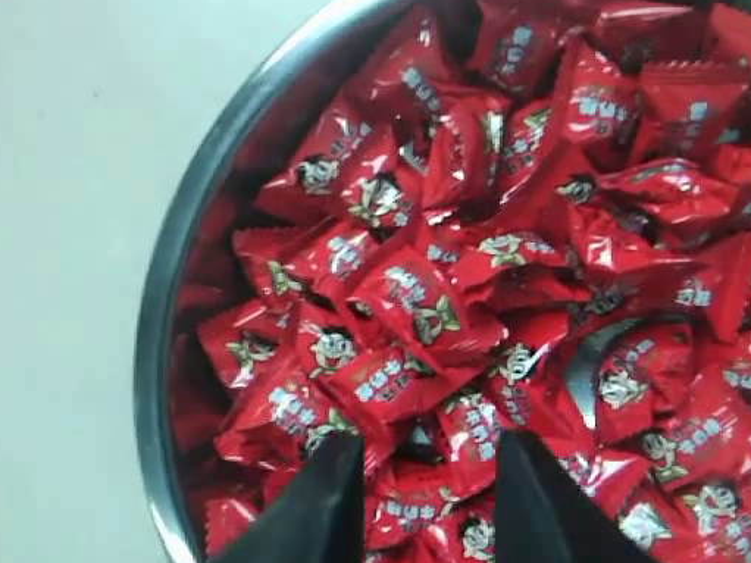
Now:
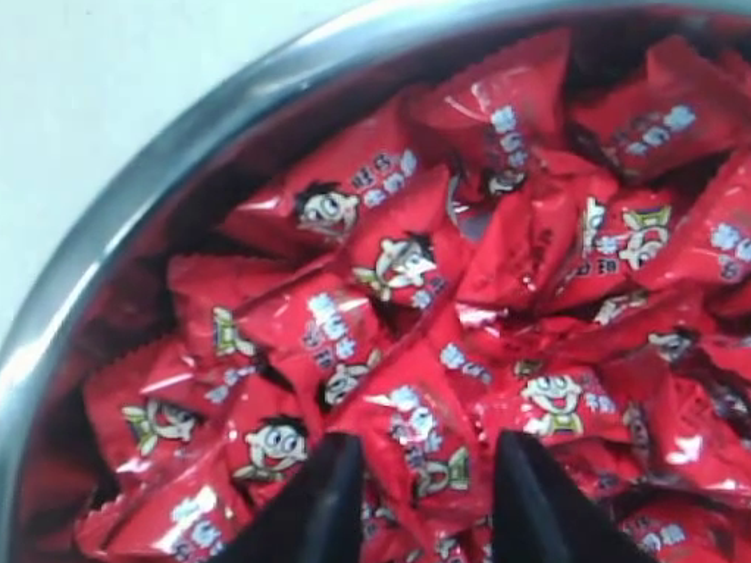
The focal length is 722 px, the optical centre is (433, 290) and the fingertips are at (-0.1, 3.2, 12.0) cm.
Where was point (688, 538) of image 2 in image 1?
[657, 343]
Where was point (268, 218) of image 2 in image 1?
[284, 189]
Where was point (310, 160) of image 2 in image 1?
[301, 147]
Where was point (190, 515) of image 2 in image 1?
[284, 396]
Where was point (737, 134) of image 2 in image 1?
[563, 32]
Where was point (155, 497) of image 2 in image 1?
[259, 392]
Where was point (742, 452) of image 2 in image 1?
[653, 248]
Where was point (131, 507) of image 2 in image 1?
[244, 401]
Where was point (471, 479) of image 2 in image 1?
[460, 323]
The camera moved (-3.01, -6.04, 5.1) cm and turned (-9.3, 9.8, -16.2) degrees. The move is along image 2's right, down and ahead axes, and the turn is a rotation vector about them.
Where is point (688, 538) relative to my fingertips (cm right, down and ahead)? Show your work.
In image 1: (657, 343)
Lens distortion: small
Corrected for the turn = (657, 343) rotated by (9.3, -9.8, 16.2) degrees = (522, 268)
Disparity in y = 268 - 538 = -270 px
Pixels from centre = 268 - 290 = -22 px
Depth = (focal length * move down - pixels from centre * move ahead) / disparity = (722 * (-6.04) - (-22) * 5.1) / (-270) = (-4360.88 - (-112.2)) / (-270) = -4248.68 / (-270) = 15.7 cm
Right of the camera = (x - centre x) * depth / focal length = (688 - 433) * 15.7 / 722 = 5.5 cm
Down from the camera = (y - centre y) * depth / focal length = (538 - 290) * 15.7 / 722 = 5.4 cm
From the fingertips = (right, down, depth) - fingertips = (5.5, 5.4, 15.7) - (-0.1, 3.2, 12.0) = (5.6, 2.2, 3.7) cm
Between the fingers? no
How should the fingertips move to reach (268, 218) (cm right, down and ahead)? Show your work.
In image 1: (284, 189)
Lens distortion: small
Corrected for the turn = (284, 189) rotated by (9.3, -9.8, 16.2) degrees = (197, -2)
Disparity in y = -2 - 218 = -220 px
Pixels from centre = -2 - 290 = -292 px
Depth = (focal length * move down - pixels from centre * move ahead) / disparity = (722 * (-6.04) - (-292) * 5.1) / (-220) = (-4360.88 - (-1489.2)) / (-220) = -2871.68 / (-220) = 13.1 cm
Right of the camera = (x - centre x) * depth / focal length = (268 - 433) * 13.1 / 722 = -3.0 cm
Down from the camera = (y - centre y) * depth / focal length = (218 - 290) * 13.1 / 722 = -1.3 cm
From the fingertips = (right, down, depth) - fingertips = (-3.0, -1.3, 13.1) - (-0.1, 3.2, 12.0) = (-2.9, -4.5, 1.1) cm
Between the fingers? no
